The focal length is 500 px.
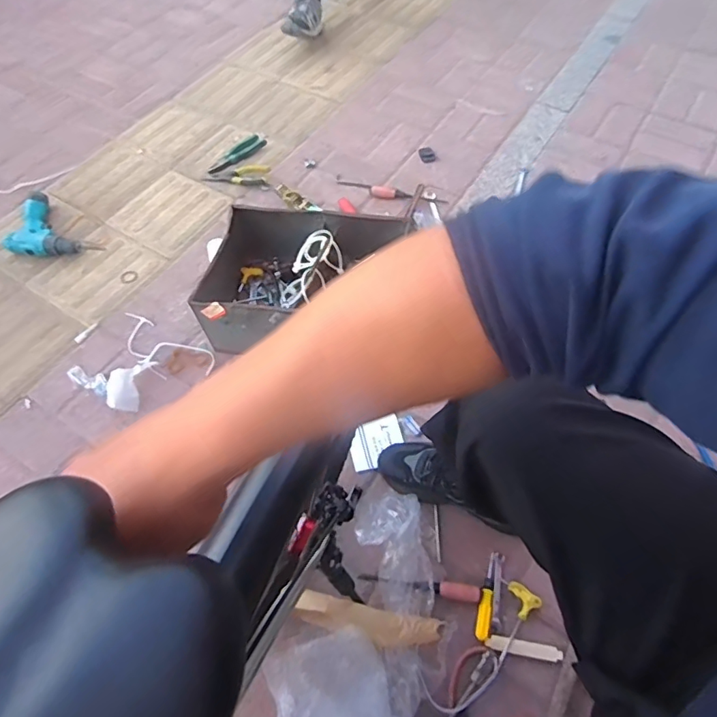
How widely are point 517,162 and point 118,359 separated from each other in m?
1.113

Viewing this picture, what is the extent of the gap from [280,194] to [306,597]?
0.960 meters

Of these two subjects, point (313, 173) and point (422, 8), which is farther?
point (422, 8)

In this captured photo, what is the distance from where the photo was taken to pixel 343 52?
165.7 cm

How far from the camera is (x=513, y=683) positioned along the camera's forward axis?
0.759 meters

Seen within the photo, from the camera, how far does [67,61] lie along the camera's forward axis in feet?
5.376

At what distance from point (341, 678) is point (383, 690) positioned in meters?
0.064

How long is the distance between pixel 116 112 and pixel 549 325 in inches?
66.89

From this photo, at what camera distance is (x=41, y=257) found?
1.174 meters

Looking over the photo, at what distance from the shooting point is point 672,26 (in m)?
1.717

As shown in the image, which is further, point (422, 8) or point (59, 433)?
point (422, 8)

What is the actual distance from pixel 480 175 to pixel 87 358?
3.489ft

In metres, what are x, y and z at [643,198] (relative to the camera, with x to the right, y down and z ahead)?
(0.116, -0.065, 0.203)

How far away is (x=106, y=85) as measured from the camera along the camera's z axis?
158.3cm

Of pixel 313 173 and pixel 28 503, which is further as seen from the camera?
pixel 313 173

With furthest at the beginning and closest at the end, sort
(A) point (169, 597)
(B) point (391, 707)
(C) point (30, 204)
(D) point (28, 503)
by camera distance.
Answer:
(C) point (30, 204)
(B) point (391, 707)
(D) point (28, 503)
(A) point (169, 597)

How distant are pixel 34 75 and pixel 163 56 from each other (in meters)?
0.430

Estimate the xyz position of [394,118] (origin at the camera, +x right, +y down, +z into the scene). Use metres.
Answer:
(0.107, -0.702, 1.463)

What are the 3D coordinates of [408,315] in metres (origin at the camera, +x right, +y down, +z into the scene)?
(0.023, -0.020, 0.231)

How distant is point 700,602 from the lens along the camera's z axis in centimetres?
40.7

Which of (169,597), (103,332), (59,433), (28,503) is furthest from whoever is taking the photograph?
(103,332)

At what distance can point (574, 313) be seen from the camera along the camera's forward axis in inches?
8.19

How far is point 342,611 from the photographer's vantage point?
0.732 metres
